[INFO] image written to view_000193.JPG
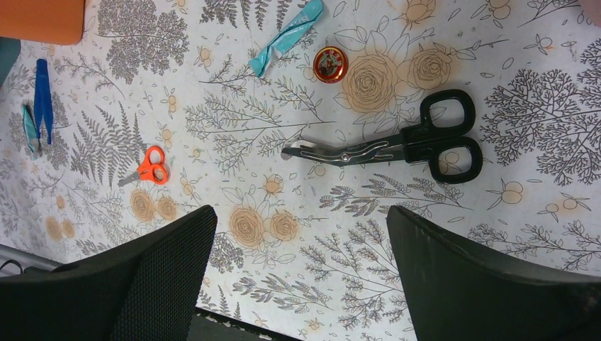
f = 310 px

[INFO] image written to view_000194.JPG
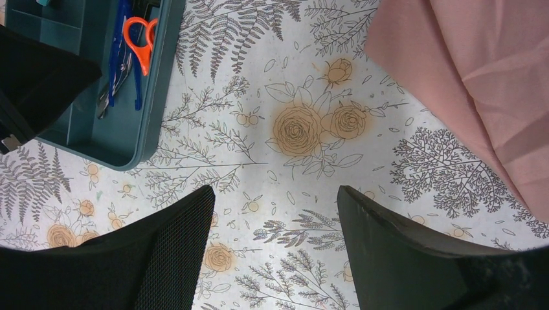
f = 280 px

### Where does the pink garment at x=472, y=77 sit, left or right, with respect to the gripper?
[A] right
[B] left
[A]

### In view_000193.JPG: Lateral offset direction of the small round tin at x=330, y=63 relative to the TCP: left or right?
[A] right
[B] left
[A]

